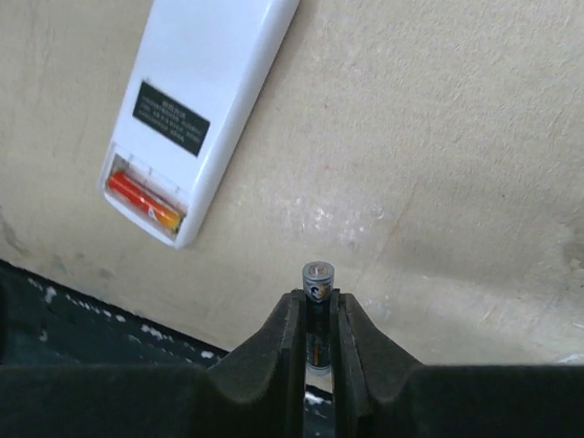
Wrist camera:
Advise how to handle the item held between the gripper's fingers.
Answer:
Keep a gentle but steady grip on its sides so it doesn't slip or get crushed.
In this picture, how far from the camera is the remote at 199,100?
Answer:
189 millimeters.
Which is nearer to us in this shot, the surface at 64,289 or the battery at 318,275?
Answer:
The battery at 318,275.
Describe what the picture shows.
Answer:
A gripper with black fingers holds a battery above a worn beige surface, near a white remote lying face down with its battery compartment open and a red and yellow battery inside.
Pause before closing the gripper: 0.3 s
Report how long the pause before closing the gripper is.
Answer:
The pause before closing the gripper is 0.3 s.
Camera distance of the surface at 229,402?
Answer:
43 millimeters.
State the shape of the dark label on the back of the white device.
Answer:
The label is rectangular.
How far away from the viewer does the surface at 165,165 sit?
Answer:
205 millimeters.
